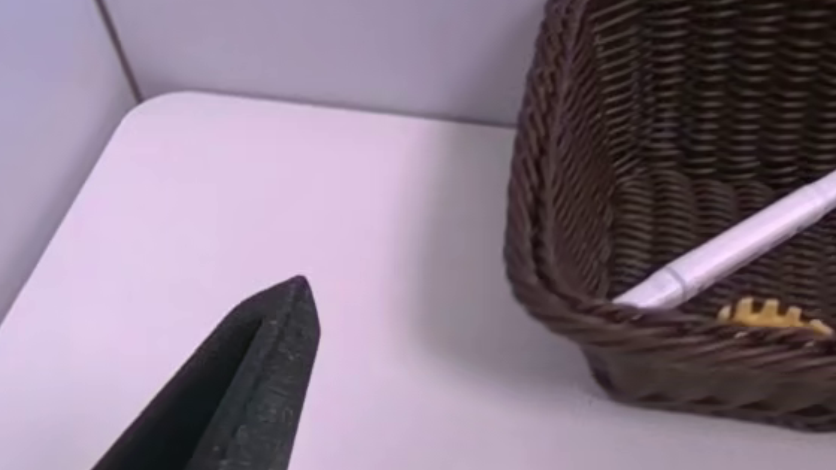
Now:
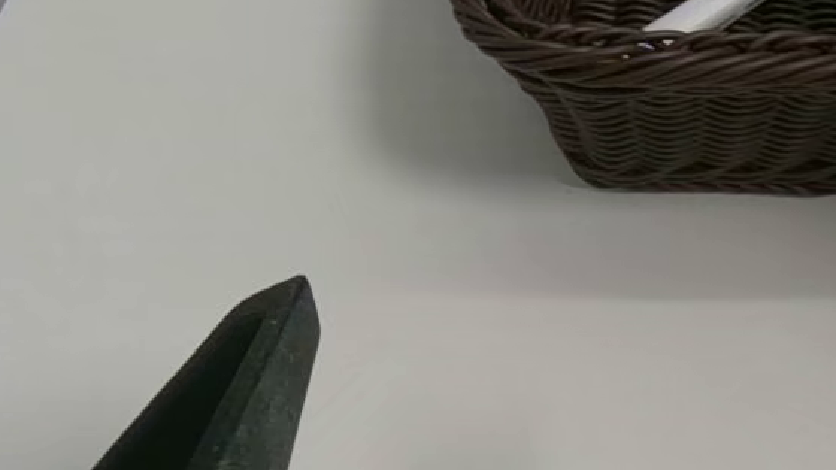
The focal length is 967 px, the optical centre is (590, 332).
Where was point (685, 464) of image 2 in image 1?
out of view
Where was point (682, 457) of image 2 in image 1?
out of view
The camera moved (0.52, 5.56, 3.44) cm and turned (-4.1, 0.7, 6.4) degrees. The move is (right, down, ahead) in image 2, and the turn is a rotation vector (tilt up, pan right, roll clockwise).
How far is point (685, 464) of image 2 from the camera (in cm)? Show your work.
Same point in image 1: out of view, so can't triangulate
Estimated depth ≈ 31.4 cm
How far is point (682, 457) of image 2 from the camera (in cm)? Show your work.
Same point in image 1: out of view, so can't triangulate
Estimated depth ≈ 31.5 cm
